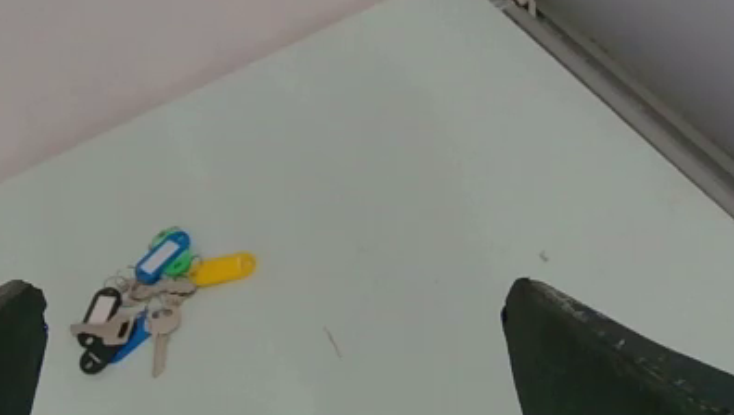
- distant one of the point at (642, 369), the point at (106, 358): The point at (106, 358).
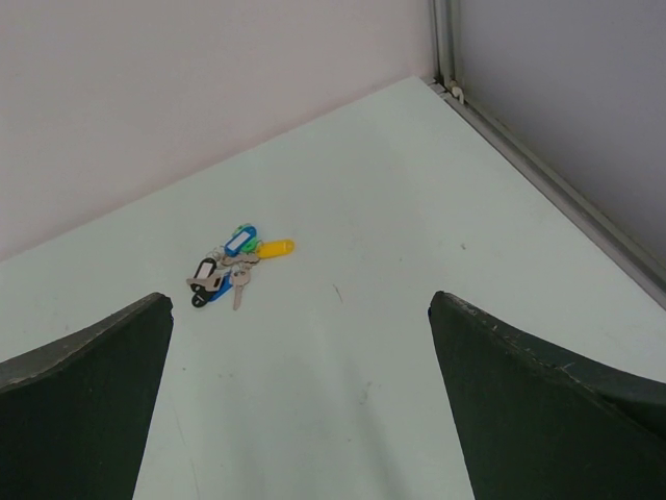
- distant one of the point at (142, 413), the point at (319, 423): The point at (319, 423).
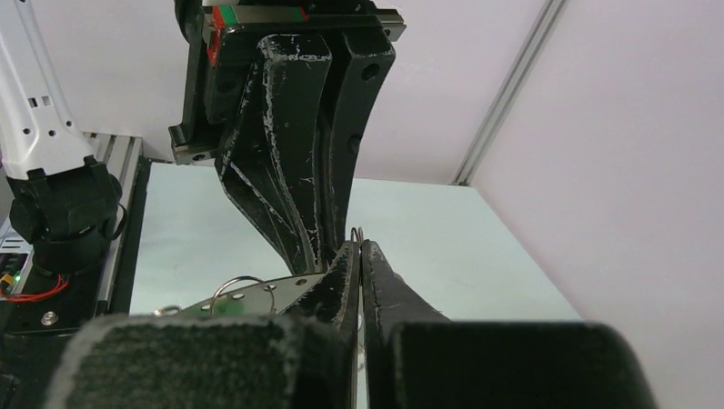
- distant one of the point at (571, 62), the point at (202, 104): The point at (571, 62).
